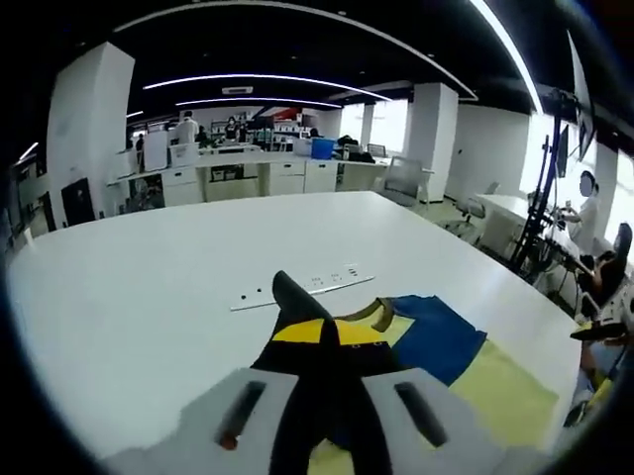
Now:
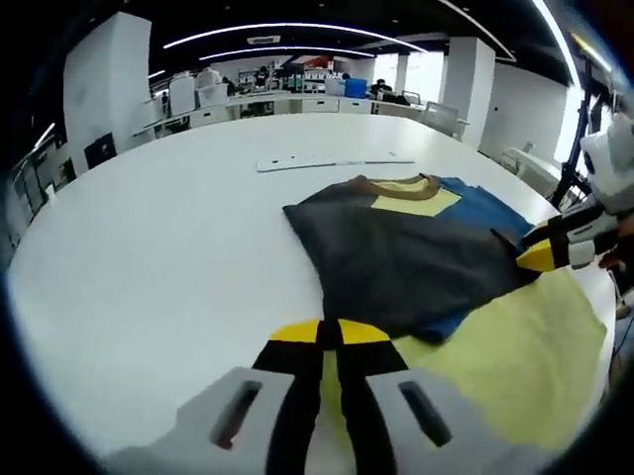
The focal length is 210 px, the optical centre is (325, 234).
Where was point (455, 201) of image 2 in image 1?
[408, 327]
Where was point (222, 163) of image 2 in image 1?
[195, 286]
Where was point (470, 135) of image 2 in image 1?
[435, 183]
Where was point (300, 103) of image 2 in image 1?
[268, 166]
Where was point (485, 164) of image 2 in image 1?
[445, 246]
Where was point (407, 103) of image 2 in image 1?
[372, 160]
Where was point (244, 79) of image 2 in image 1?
[216, 129]
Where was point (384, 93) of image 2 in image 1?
[350, 151]
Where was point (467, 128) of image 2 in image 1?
[431, 176]
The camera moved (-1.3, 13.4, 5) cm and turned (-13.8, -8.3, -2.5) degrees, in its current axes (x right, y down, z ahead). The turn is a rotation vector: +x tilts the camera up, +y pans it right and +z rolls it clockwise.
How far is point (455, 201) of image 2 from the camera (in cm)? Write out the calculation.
Match in image 1: (408, 327)
Lens distortion: too large to triangulate
Estimated depth ~ 25.1 cm
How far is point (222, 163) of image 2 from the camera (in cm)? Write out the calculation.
Match in image 1: (195, 286)
Lens distortion: too large to triangulate
Estimated depth ~ 34.0 cm
